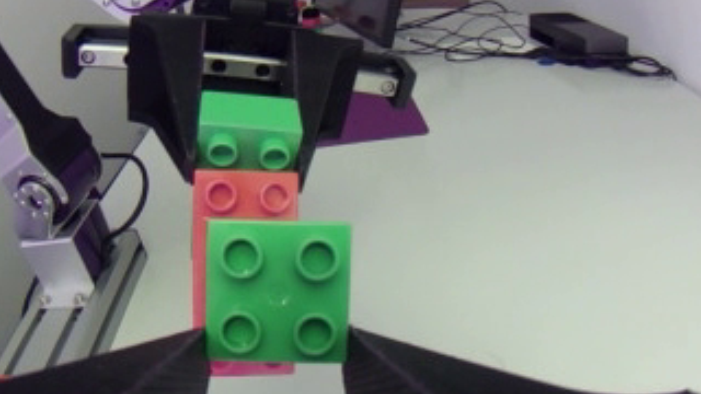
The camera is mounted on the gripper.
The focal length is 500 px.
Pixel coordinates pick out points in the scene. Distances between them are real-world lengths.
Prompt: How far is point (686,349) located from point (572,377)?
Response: Approximately 10.7 centimetres.

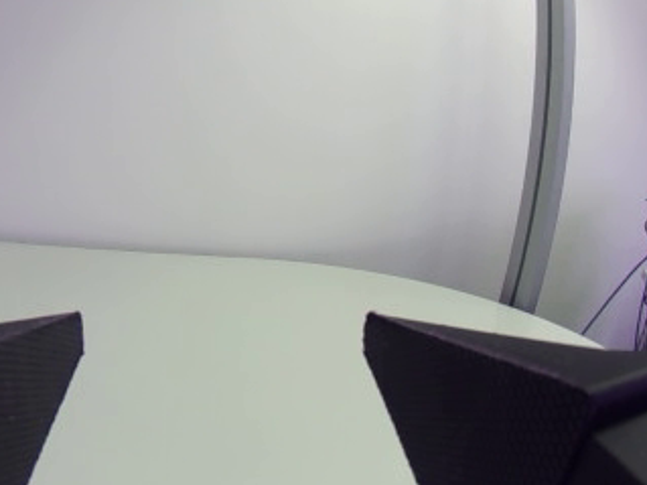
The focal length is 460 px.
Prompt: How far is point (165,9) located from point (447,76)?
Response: Approximately 52.6 centimetres.

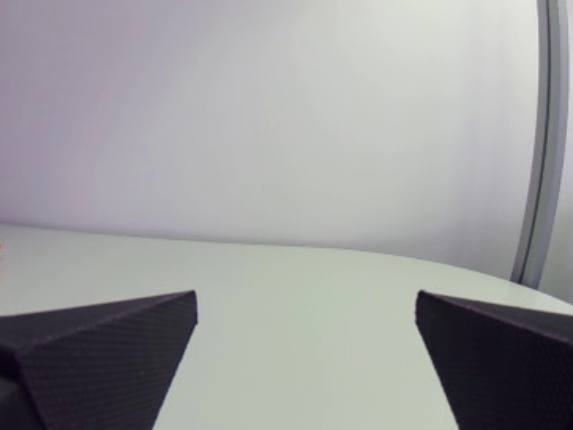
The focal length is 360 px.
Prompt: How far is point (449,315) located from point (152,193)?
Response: Approximately 77.8 centimetres.

